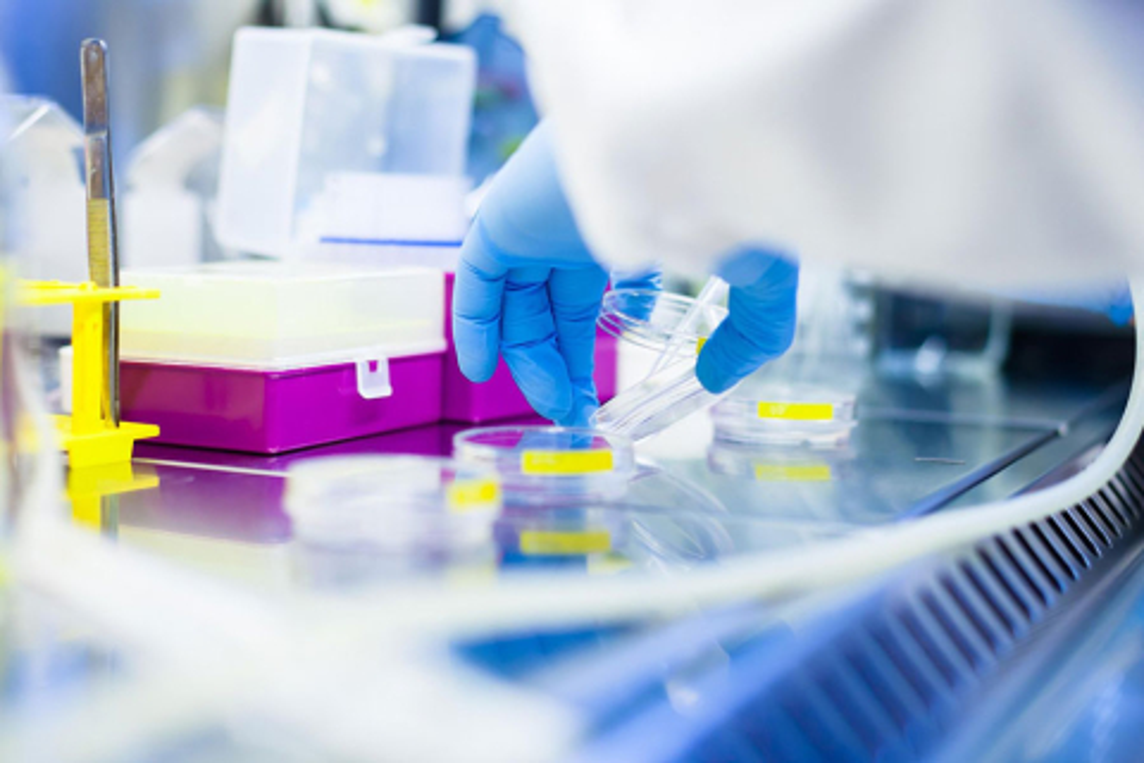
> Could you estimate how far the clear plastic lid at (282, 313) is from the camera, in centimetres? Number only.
72.0
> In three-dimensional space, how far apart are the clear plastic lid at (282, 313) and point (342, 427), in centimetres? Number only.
5.9
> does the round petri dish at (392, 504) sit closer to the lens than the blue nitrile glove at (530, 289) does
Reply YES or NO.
YES
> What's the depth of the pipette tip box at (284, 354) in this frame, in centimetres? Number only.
72.0
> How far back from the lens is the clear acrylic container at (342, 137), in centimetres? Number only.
96.9
